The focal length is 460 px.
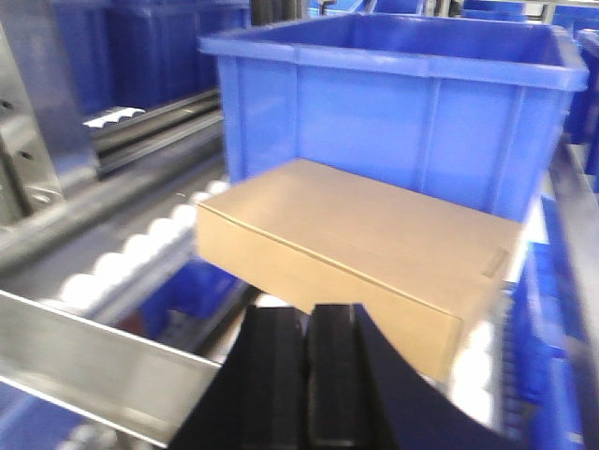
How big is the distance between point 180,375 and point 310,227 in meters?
0.147

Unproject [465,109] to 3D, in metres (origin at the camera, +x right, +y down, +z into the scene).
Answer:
(0.142, -0.086, 0.395)

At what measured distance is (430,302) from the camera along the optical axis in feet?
0.963

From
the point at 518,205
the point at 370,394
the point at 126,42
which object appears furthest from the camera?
the point at 126,42

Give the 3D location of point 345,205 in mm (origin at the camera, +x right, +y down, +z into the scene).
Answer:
(39, -3, 384)

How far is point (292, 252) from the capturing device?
0.361 meters

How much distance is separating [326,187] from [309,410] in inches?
13.38

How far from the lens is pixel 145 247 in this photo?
473mm

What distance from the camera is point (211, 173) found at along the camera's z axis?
1.843ft

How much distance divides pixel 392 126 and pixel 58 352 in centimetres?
33.5

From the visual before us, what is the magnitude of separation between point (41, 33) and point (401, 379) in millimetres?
457

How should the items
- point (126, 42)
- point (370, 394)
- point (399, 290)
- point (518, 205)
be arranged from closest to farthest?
point (370, 394)
point (399, 290)
point (518, 205)
point (126, 42)

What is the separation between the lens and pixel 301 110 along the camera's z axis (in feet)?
1.514

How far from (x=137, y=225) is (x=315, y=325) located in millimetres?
417

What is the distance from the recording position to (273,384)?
85 mm

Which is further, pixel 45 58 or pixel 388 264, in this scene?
pixel 45 58

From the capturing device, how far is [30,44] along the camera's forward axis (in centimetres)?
41.6

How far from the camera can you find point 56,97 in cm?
42.9

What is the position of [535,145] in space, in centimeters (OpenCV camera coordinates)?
(19.6, -5.3, 38.5)

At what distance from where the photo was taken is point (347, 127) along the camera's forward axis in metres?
0.450

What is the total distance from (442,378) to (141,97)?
676mm

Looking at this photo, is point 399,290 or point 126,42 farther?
point 126,42

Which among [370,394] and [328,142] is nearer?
[370,394]
